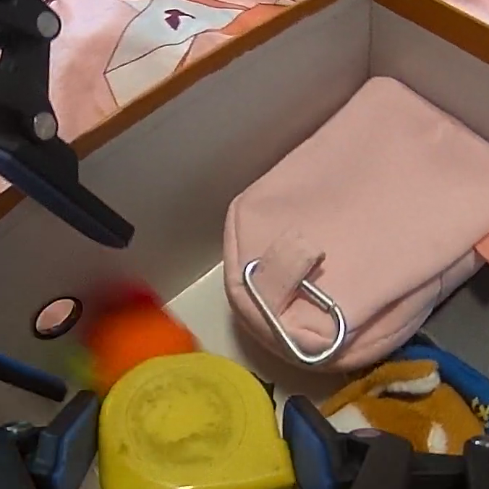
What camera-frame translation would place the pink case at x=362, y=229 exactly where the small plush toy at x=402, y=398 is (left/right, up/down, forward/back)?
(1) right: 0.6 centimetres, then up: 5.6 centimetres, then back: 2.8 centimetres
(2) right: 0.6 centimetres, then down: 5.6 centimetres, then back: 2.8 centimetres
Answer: 2
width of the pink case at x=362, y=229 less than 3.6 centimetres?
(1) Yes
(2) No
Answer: 2
